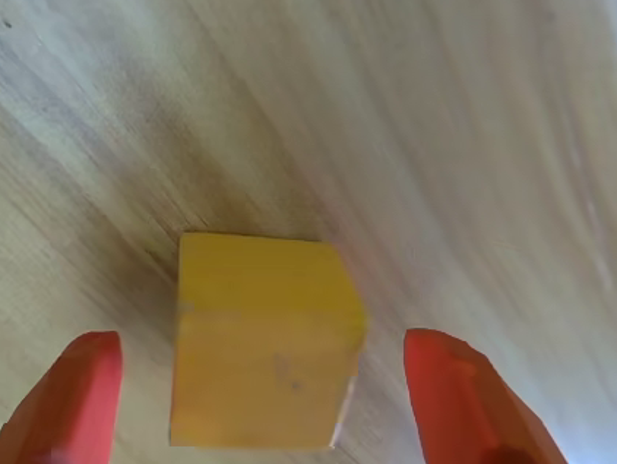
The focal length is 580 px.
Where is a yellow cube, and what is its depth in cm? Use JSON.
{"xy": [272, 327], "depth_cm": 11.9}
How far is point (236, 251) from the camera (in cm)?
14.1
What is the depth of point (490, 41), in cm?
12.8
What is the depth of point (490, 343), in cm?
17.8
